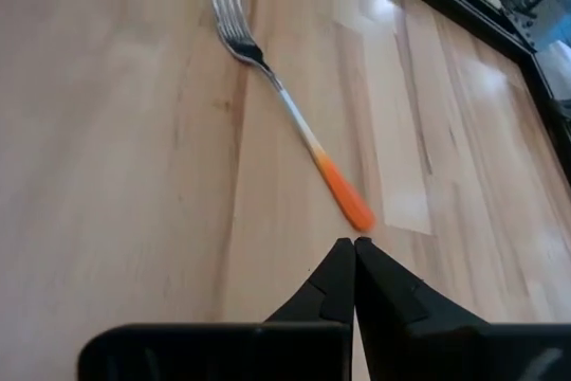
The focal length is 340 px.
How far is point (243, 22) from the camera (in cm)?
22.1
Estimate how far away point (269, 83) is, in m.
0.21
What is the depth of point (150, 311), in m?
0.13
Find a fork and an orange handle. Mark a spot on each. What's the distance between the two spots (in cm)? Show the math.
Fork: at (232, 25), depth ≈ 21.3 cm
Orange handle: at (358, 213), depth ≈ 19.9 cm
Offset across the image ≈ 13.9 cm
Depth offset = 21.3 - 19.9 = 1.4 cm
Distance = √(offset across the image² + depth offset²) = √(13.9² + 1.4²) = 14.0 cm
